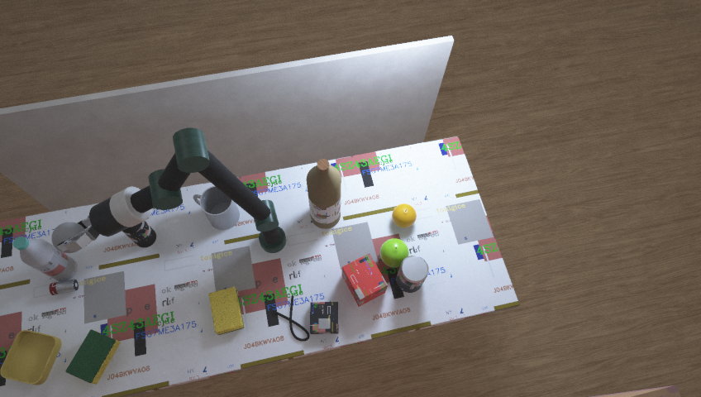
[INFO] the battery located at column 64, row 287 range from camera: 135cm
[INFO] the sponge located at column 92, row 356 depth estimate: 127cm
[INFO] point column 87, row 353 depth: 127cm
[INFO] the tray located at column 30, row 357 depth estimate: 130cm
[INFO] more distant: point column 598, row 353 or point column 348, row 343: point column 598, row 353
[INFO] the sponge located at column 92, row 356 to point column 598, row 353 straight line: 201cm
